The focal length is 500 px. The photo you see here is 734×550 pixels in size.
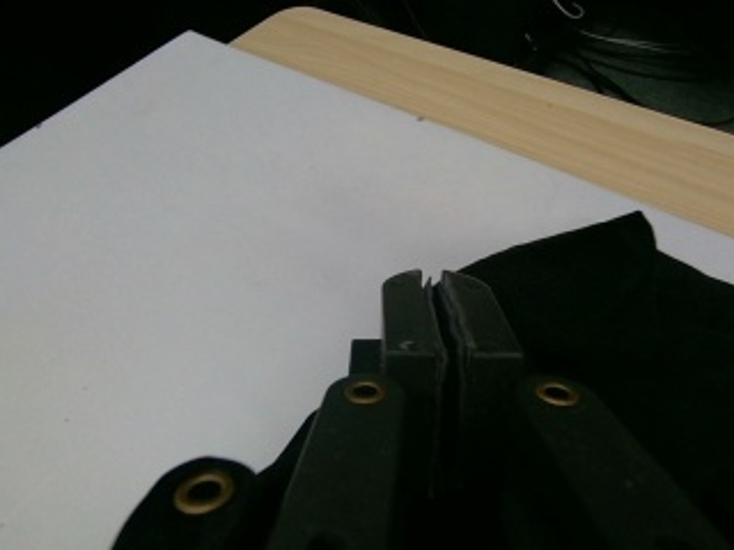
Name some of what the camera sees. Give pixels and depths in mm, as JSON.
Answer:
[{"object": "wooden table", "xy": [641, 138], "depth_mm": 275}]

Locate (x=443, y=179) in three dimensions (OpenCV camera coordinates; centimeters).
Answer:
(3.8, -4.7, 24.5)

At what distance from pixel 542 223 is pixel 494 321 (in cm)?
14.9

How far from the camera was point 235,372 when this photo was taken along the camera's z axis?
0.644ft

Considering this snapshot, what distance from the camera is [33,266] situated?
0.804 feet

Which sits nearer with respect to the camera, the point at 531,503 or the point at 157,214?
the point at 531,503

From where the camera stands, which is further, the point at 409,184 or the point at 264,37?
the point at 264,37

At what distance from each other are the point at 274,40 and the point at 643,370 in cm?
35.0

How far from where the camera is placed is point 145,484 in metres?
0.173

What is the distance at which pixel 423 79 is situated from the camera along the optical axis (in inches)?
13.19

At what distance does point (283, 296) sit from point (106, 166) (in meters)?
0.150

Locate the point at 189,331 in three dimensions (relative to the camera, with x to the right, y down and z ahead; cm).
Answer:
(-7.4, 2.4, 21.0)

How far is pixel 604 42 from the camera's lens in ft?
4.649

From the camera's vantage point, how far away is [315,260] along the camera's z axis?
22.5 cm

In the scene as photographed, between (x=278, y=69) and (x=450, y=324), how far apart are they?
282 millimetres

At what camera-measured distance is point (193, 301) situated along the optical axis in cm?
22.0

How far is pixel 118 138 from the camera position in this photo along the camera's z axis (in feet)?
0.983

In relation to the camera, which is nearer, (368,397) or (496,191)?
(368,397)
